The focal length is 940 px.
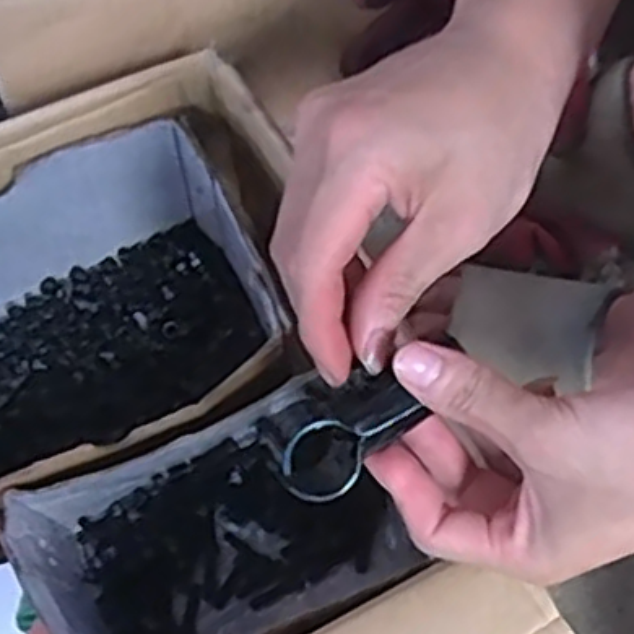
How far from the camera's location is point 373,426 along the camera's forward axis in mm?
341

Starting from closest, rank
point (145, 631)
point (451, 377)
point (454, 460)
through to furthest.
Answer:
1. point (451, 377)
2. point (454, 460)
3. point (145, 631)

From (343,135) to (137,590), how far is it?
298 millimetres

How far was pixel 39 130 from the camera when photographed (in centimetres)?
49.7

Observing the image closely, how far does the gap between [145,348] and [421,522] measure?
252 millimetres

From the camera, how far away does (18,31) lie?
529 mm

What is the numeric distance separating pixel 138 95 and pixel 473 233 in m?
0.24

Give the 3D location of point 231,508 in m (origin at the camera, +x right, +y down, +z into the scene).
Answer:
(-0.048, 0.107, 0.516)

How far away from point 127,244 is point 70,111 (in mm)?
105

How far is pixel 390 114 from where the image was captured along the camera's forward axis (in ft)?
1.02

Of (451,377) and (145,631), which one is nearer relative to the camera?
(451,377)

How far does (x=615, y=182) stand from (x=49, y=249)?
1.078 feet

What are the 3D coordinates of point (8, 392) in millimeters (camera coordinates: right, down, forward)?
(-175, 45, 540)

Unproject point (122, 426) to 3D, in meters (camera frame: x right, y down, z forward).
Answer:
(-0.107, 0.062, 0.519)

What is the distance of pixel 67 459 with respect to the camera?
44.1 cm

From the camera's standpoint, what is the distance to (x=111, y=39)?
54.7 centimetres

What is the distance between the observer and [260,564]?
50.4 cm

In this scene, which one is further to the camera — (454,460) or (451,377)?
(454,460)

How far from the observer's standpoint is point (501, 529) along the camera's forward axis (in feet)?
1.11

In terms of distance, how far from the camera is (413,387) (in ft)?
1.09

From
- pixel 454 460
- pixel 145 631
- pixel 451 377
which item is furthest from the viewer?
pixel 145 631

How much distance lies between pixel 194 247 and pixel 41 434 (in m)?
0.14
